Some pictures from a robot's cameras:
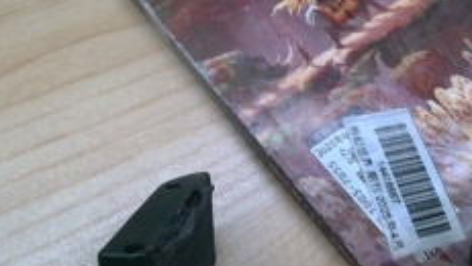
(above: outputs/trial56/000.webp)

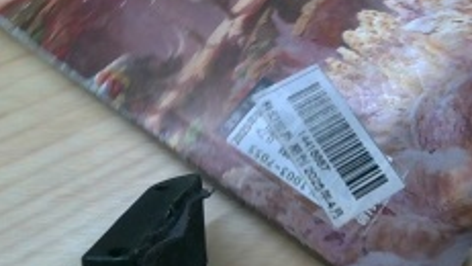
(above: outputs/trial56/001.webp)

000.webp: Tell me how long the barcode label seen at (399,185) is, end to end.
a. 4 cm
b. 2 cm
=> a. 4 cm
